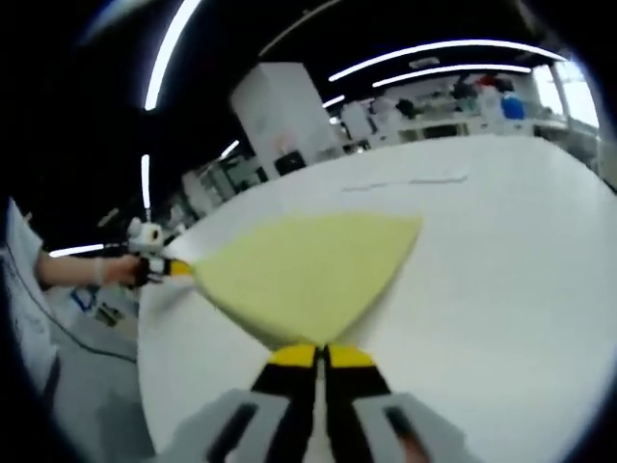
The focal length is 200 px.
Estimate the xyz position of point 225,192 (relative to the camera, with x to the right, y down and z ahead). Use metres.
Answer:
(-2.898, -1.769, 5.678)

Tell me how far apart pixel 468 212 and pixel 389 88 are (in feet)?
21.887

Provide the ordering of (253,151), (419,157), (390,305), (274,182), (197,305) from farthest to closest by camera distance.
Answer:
(253,151) > (274,182) > (419,157) > (197,305) > (390,305)

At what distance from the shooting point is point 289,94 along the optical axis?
93.67 inches

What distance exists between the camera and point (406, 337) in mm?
127

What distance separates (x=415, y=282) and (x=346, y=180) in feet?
1.459

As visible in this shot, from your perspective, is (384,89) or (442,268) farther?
(384,89)

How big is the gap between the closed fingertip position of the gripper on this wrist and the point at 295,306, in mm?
75

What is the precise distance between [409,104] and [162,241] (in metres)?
6.655

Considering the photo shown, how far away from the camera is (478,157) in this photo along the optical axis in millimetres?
351

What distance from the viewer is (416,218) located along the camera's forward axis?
0.822ft

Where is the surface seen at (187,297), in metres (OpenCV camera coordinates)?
(-0.260, 0.097, 0.335)

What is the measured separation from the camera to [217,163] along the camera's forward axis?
5.397 meters

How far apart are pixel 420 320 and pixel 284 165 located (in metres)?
2.852

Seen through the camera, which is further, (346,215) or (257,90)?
(257,90)

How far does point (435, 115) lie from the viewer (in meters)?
2.758

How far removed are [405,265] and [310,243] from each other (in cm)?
15.3

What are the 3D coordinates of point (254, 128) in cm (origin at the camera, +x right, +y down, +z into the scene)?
(-104.9, -197.8, 278.1)

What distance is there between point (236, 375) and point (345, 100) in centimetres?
624.7

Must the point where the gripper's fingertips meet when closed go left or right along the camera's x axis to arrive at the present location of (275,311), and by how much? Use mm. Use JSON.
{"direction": "left", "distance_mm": 55}

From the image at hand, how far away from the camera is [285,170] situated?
268.5cm

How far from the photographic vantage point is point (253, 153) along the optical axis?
3.233 metres

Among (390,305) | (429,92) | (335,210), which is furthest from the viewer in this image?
(429,92)

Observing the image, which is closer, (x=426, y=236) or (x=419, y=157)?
(x=426, y=236)

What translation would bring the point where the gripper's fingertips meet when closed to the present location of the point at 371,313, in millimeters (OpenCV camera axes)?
(34, -2, 32)

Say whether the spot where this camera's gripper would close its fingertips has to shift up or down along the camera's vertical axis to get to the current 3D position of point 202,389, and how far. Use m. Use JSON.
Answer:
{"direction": "down", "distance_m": 0.085}

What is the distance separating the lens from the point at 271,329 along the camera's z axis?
0.181m
